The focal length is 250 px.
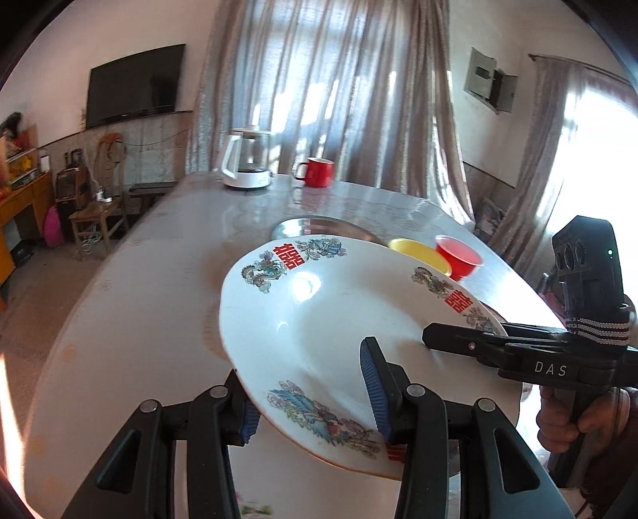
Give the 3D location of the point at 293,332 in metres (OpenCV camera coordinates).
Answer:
(-0.014, 0.032, 0.141)

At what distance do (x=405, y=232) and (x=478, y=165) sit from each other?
8.031ft

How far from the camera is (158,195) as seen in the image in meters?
1.472

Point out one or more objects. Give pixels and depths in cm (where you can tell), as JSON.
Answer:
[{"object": "red mug", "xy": [317, 172], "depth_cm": 70.9}, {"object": "white glass kettle", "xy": [247, 164]}]

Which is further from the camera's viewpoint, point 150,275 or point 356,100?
point 356,100

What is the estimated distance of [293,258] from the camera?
0.173 meters

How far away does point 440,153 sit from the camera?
164.2 centimetres

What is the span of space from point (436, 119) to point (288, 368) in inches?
84.61

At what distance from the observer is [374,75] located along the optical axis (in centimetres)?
134.0

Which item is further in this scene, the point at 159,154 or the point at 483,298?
the point at 159,154

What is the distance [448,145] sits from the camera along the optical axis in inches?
63.30

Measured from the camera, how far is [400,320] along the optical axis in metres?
0.181

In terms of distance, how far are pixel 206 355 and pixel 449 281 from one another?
0.782 feet

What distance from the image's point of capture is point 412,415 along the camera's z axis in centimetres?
6.7

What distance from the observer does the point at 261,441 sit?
15.9 cm

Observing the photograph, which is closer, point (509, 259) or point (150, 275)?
point (150, 275)

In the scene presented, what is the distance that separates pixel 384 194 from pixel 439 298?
2.472ft

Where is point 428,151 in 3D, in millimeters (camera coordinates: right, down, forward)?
(859, -984, 1569)
